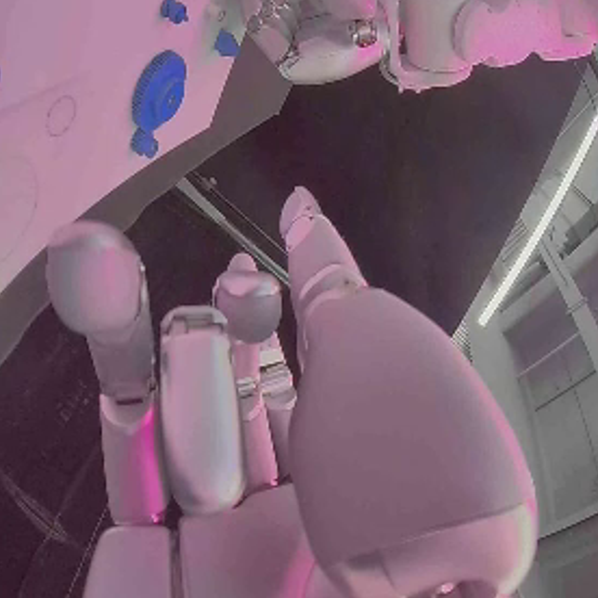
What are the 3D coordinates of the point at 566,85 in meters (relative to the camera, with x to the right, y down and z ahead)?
(1.301, -0.879, 0.912)

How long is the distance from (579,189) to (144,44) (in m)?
4.088

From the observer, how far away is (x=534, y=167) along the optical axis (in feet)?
3.416

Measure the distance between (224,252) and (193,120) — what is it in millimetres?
558

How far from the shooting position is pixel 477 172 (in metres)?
1.061

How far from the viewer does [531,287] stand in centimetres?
234.6

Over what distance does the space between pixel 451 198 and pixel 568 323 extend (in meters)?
2.017

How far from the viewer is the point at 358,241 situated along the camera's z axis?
1161mm

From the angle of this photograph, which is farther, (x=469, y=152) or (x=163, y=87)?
(x=469, y=152)

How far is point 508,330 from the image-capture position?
2.512 m

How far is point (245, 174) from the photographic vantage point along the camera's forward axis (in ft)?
3.455

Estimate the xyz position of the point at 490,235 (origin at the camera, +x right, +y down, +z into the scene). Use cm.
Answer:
(87.4, -24.3, 114.3)

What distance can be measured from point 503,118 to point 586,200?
107.15 inches

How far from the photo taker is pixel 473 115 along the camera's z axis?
0.991 meters

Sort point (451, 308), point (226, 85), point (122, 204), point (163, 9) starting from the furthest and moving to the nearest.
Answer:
point (451, 308) > point (226, 85) > point (122, 204) > point (163, 9)

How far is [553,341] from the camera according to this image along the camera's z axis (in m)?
2.008

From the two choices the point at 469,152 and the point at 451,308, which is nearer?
the point at 469,152

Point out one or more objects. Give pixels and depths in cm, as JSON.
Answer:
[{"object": "disc", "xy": [157, 89], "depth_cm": 20.4}]
